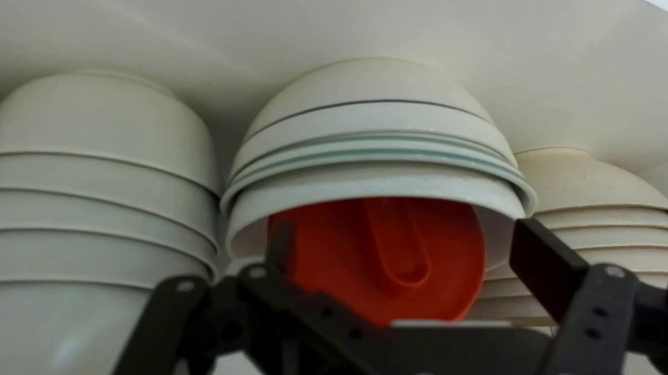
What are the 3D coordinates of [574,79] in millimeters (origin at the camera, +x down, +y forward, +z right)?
(-67, 254, 150)

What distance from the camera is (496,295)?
0.982 feet

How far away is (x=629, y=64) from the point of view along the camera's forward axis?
242mm

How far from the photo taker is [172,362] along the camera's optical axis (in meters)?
0.082

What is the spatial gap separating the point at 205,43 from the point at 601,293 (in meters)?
0.203

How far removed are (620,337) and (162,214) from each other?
0.186 metres

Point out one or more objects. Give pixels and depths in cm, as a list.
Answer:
- red lid (375, 257): 19.7 cm

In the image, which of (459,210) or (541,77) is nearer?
(459,210)

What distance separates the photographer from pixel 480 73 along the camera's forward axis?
24.4 centimetres

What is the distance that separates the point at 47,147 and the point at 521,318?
0.303 metres

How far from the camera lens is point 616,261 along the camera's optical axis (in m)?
0.272

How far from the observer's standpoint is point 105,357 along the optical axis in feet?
0.541

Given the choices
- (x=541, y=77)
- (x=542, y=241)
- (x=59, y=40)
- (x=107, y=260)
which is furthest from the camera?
(x=541, y=77)

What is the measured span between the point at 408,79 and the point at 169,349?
16.9 cm

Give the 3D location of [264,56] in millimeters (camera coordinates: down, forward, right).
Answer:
(-73, 226, -39)

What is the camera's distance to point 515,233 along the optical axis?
6.25 inches

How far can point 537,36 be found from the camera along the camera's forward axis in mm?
217
